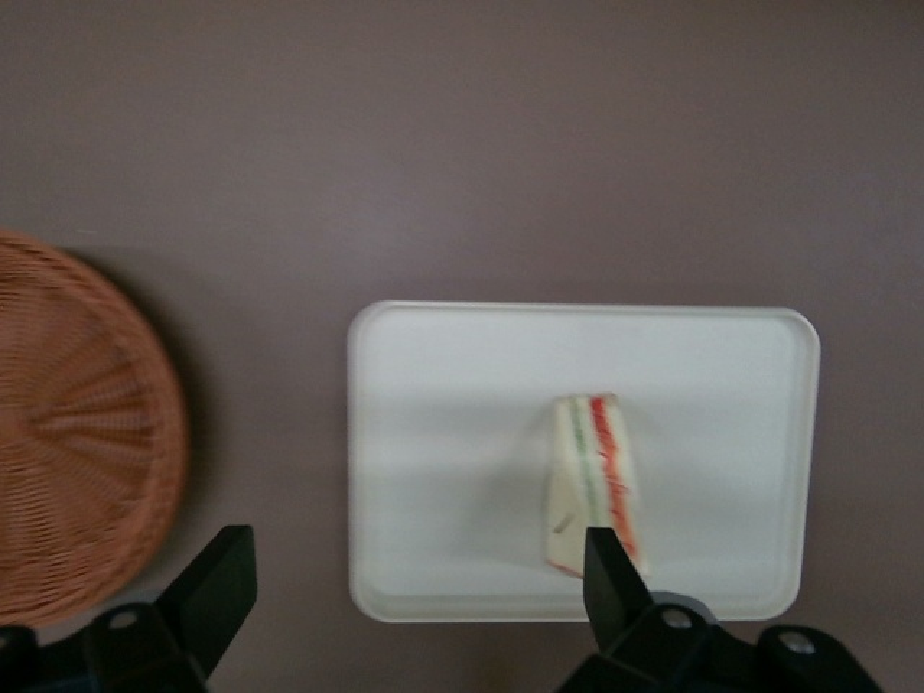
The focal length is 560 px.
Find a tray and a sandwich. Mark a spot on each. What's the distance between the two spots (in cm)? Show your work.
Tray: at (449, 435), depth ≈ 45.3 cm
Sandwich: at (595, 484), depth ≈ 41.5 cm
Gap in the image plane ≈ 11.4 cm
Depth gap = 45.3 - 41.5 = 3.8 cm
Distance = √(gap in the image plane² + depth gap²) = √(11.4² + 3.8²) = 12.0 cm
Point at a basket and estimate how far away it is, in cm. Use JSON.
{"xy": [72, 435], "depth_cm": 43.3}
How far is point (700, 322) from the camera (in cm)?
45.2
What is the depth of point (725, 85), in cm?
43.4
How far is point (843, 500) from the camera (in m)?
0.47
